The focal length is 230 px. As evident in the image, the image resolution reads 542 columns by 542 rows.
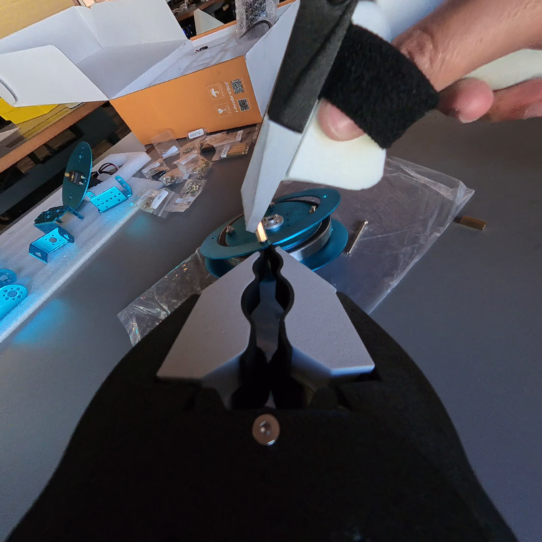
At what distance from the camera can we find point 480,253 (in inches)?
6.48

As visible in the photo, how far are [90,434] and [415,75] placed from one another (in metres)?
0.133

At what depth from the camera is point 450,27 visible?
0.214ft

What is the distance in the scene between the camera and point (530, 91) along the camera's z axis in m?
0.084

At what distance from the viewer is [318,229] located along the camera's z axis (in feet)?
0.507

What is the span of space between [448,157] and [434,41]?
20.5 cm

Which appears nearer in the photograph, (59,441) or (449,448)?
(449,448)

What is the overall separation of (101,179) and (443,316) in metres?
0.531

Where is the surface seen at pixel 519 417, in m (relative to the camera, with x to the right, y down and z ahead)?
(0.125, 0.074, 0.114)

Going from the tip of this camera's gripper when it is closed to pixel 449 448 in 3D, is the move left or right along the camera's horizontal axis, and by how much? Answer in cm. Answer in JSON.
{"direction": "right", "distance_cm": 3.9}

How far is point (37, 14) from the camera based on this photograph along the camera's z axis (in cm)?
79.1

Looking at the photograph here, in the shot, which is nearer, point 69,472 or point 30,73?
point 69,472

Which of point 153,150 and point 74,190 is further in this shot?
point 153,150

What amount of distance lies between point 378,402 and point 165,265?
0.245m

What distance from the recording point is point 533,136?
209mm

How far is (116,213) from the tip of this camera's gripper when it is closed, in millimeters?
307

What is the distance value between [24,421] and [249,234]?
0.248 metres

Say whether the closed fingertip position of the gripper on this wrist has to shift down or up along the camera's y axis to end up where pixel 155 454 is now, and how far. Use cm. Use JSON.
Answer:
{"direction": "down", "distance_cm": 5.1}

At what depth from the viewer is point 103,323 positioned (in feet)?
0.753

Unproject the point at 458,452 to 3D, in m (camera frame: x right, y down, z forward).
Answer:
(0.041, 0.040, 0.050)

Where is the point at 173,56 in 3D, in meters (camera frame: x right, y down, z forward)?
(-0.228, -0.501, 0.530)

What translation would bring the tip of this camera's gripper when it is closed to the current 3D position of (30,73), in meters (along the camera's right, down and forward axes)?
(-0.442, -0.348, 0.265)

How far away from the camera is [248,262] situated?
0.382ft

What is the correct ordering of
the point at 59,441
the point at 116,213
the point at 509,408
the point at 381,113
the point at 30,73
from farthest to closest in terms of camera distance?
the point at 30,73
the point at 116,213
the point at 59,441
the point at 509,408
the point at 381,113

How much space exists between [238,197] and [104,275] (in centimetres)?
18.6

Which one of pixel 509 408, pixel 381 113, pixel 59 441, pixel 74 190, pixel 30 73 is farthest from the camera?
pixel 30 73

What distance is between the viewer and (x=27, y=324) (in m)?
0.262
